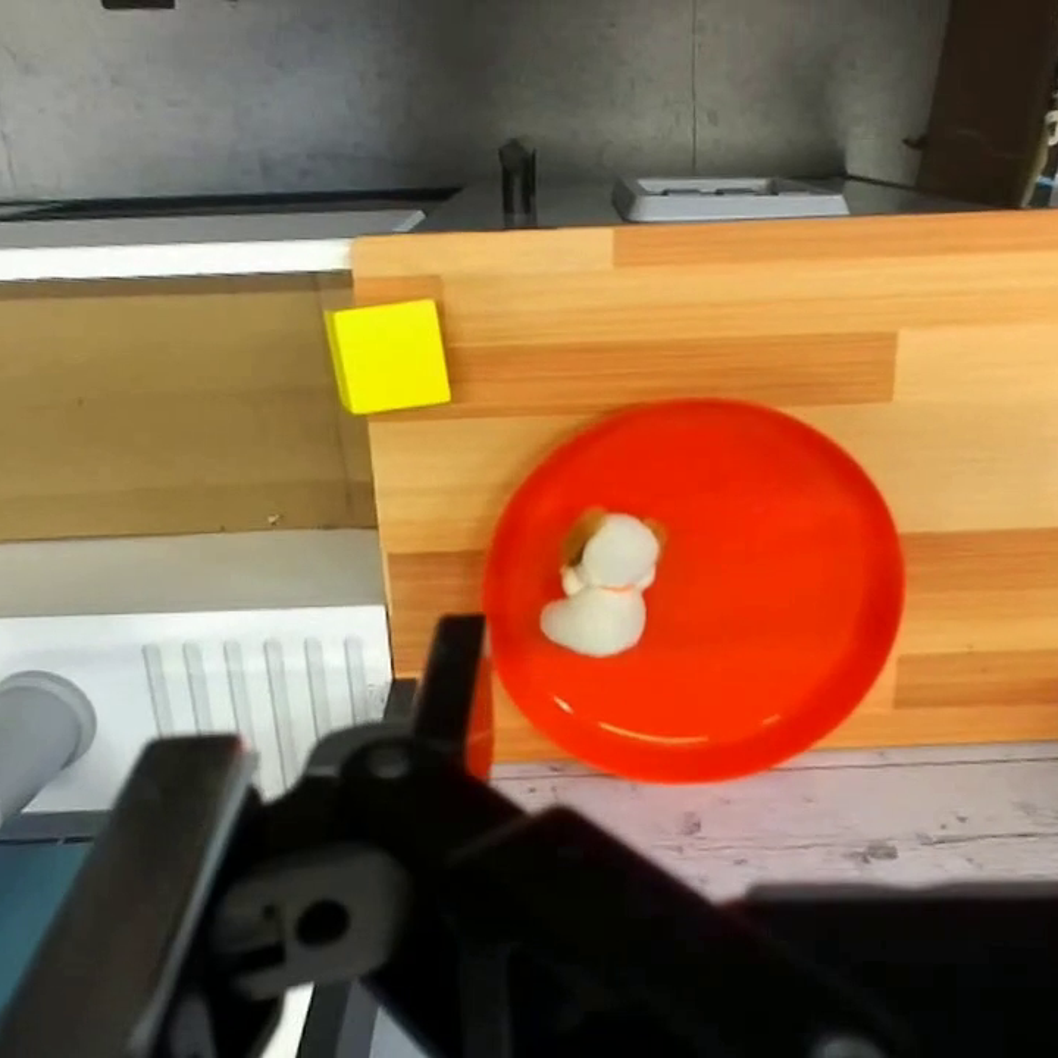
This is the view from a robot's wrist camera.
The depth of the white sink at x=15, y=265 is 17.7in.
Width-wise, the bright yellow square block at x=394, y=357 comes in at 1.7in.
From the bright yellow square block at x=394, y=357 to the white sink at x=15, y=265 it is 6.7in.
